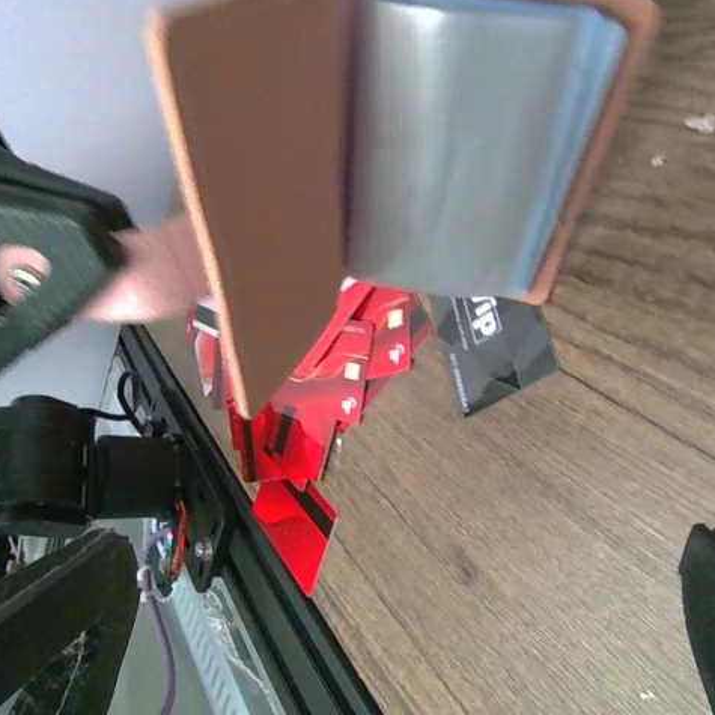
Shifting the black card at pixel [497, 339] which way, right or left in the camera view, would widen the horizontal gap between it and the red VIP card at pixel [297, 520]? right
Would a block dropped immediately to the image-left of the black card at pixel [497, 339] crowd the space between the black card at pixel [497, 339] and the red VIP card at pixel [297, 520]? yes
